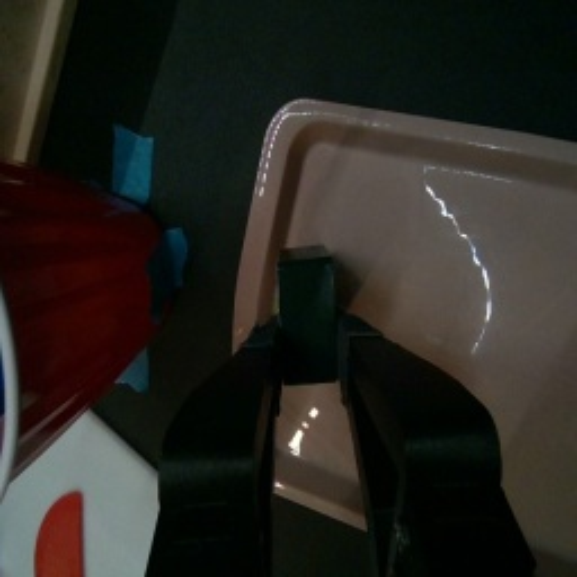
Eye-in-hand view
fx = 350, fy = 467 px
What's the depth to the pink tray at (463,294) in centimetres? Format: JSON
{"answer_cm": 16.0}
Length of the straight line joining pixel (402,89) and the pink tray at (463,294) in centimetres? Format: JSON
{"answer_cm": 7.5}
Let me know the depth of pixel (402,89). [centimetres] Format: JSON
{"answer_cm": 15.9}
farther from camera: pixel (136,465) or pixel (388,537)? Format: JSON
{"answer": "pixel (136,465)"}
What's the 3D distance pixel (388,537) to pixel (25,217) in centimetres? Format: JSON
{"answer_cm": 13.3}
